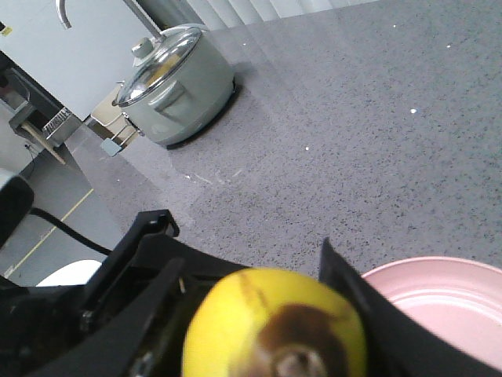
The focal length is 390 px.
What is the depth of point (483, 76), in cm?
43.7
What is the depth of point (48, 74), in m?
1.502
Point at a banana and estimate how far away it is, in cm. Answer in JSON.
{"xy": [267, 322], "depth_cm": 7.0}
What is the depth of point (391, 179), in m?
0.420
